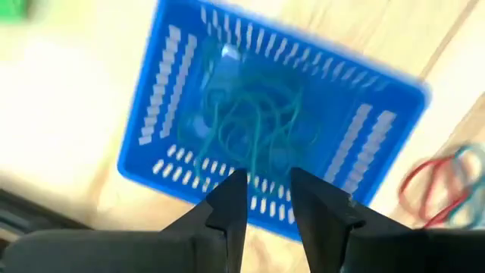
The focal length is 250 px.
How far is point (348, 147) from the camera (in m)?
0.180
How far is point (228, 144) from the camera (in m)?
0.198
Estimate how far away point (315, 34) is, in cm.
17.7
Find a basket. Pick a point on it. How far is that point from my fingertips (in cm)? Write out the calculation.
Where the fingertips would meet: pixel (267, 182), depth ≈ 11.0 cm
Basket: pixel (175, 76), depth ≈ 16.3 cm
Forward = object depth − fingertip depth = 16.3 − 11.0 = 5.3 cm
Right of the fingertips ≈ -5.6 cm
Down from the fingertips ≈ -6.1 cm
Distance = √(forward² + right² + down²) = √(5.3² + (-5.6)² + (-6.1)²) = 9.8 cm
